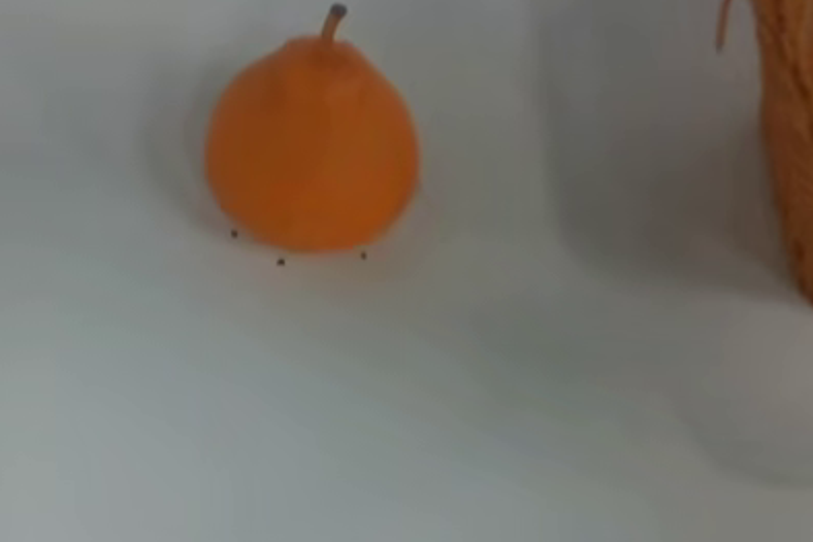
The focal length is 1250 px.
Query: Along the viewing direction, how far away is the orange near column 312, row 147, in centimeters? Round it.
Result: 45 centimeters
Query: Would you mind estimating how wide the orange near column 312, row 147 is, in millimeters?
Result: 83 millimeters
